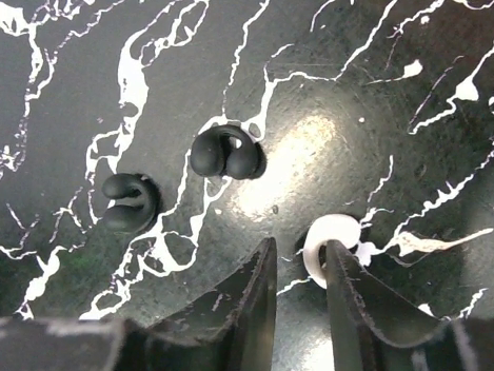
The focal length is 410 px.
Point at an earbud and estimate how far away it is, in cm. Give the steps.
Location: (132, 216)
Endpoints: (130, 174), (130, 232)
Span in pixels = 232 - 174 = 58 px
True span ≈ 2.5 cm
Distance from the camera = focal length · true span / span in pixels = 410 · 2.5 / 58 = 17.7 cm
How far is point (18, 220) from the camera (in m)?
0.205
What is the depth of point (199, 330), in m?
0.073
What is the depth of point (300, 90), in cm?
16.4
